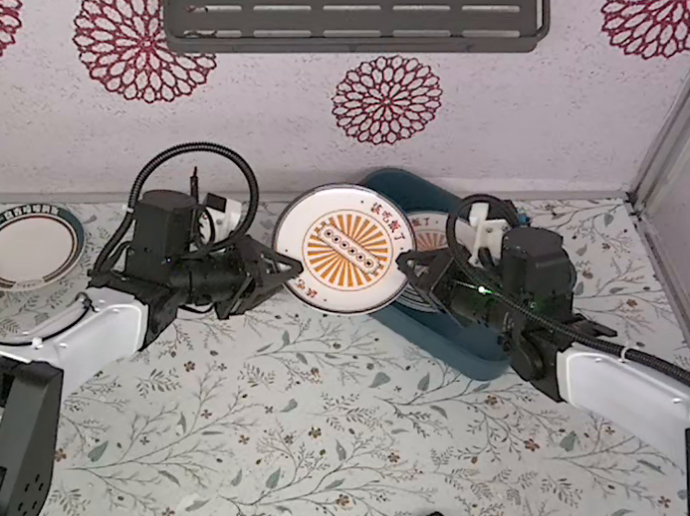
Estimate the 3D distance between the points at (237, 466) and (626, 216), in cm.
78.8
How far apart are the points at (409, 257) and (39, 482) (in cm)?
52.6
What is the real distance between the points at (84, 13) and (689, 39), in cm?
86.8
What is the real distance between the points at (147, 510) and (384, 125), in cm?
68.9
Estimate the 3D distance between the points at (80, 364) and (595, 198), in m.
0.984
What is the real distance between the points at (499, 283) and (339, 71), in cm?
49.4
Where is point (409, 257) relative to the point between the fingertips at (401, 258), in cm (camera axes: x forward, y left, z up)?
-1.4, -0.7, 0.1
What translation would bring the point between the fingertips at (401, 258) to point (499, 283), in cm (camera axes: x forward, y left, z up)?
-15.7, -7.0, -2.9
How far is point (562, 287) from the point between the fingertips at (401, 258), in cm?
23.0
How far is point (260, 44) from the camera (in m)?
0.946
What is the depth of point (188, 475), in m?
0.935
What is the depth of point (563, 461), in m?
0.946
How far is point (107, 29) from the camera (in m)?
1.049
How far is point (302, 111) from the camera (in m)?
1.168
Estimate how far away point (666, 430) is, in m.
0.554
